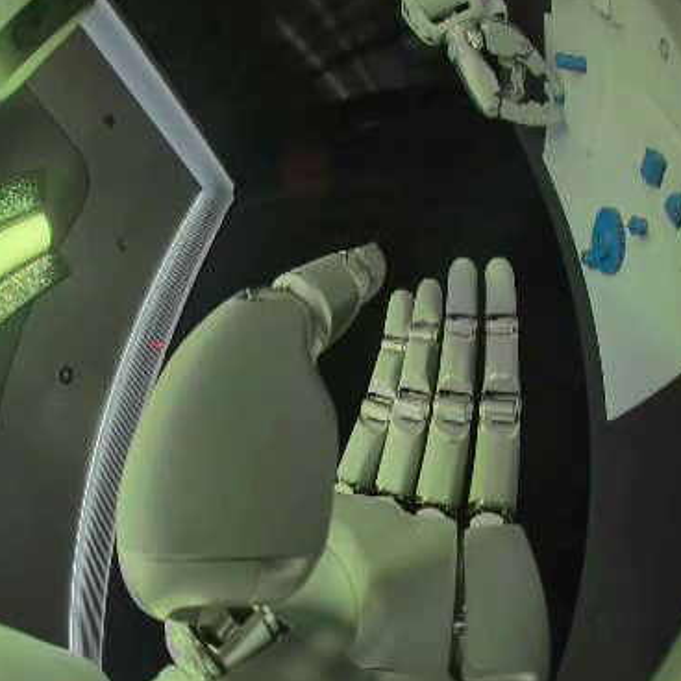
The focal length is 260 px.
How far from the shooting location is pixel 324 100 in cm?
118.2

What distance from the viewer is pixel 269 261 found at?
1.22 metres

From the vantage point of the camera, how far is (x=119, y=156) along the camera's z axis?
0.96m

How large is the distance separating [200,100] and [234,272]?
1.11m

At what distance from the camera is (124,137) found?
3.155 ft

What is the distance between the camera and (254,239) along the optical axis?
4.454 ft

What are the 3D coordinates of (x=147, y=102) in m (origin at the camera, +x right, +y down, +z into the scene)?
(-1.203, -1.236, 1.019)

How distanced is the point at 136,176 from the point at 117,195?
156mm

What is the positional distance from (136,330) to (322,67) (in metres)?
1.64

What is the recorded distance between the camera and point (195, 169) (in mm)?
1446

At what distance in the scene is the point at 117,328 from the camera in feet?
3.66

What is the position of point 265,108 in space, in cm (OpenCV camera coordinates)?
(-45.4, -118.5, 128.3)

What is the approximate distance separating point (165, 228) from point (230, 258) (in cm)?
51.3

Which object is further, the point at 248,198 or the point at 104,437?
the point at 248,198

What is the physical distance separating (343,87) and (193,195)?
1168 millimetres

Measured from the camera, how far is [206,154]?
4.914 ft

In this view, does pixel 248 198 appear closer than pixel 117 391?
No

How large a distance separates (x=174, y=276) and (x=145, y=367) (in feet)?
1.70

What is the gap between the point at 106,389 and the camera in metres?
1.06

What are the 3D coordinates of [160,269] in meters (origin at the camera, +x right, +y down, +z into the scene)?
(-1.169, -0.380, 1.343)
